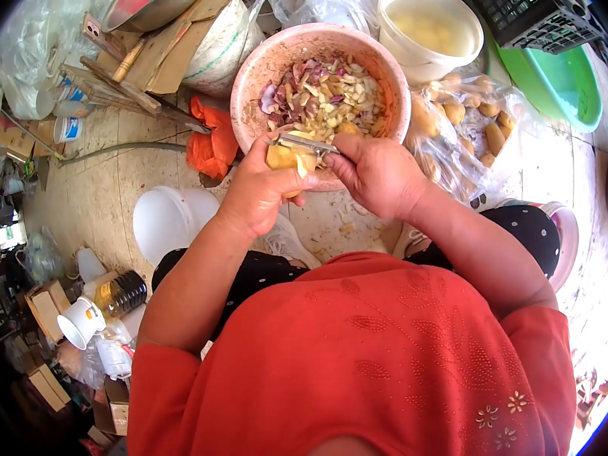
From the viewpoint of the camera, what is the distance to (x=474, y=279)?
19.6cm

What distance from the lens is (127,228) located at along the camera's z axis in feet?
2.73

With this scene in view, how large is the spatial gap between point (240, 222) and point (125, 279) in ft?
3.11

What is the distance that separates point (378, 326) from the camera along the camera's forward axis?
0.17m

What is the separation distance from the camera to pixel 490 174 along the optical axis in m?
0.43

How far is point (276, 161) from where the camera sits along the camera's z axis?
246 millimetres

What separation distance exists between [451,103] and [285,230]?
0.59 meters

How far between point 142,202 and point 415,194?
0.65m

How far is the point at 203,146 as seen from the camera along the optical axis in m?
0.66

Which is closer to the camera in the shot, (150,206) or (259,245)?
(150,206)

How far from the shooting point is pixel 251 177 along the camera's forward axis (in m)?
0.23

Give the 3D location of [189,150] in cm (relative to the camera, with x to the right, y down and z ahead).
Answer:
(-36.9, -24.7, 65.8)

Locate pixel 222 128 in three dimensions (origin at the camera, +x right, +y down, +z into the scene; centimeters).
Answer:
(-24.1, -29.1, 61.2)

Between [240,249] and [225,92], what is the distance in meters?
0.55

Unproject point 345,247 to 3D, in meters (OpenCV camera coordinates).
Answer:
(0.124, 0.057, 0.687)

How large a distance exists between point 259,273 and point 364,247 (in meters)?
0.35

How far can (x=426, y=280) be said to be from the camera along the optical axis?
0.626 ft

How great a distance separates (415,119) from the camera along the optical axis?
0.50 meters

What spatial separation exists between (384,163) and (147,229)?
62.2cm
